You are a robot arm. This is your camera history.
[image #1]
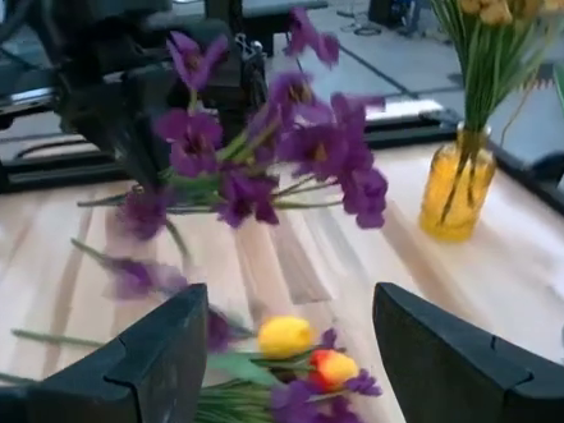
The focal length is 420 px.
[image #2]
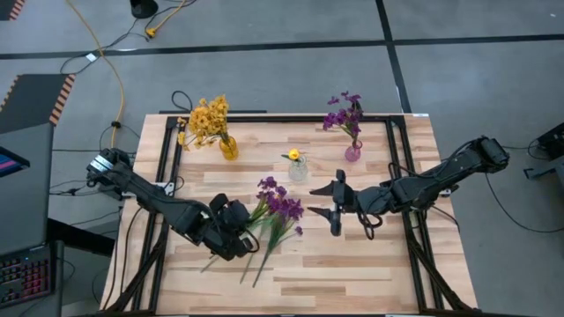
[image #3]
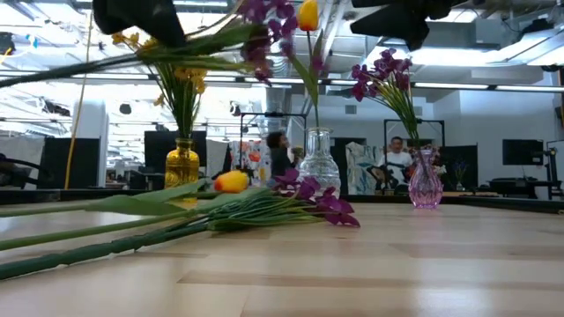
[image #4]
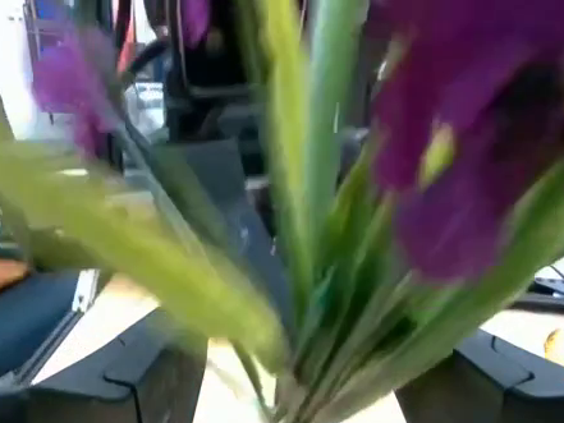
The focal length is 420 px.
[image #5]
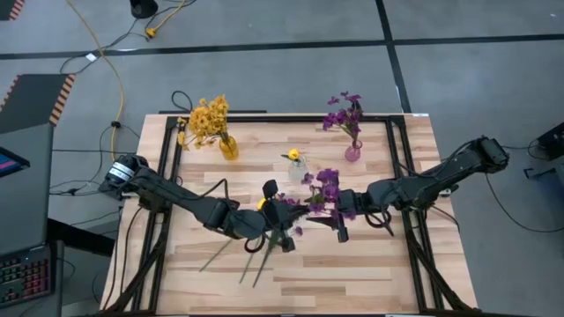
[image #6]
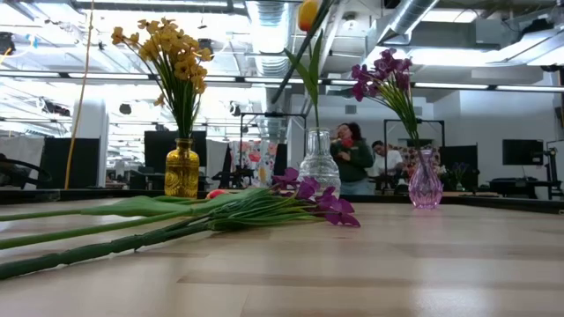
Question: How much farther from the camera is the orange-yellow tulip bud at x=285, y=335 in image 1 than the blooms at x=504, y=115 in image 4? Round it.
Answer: 30 cm

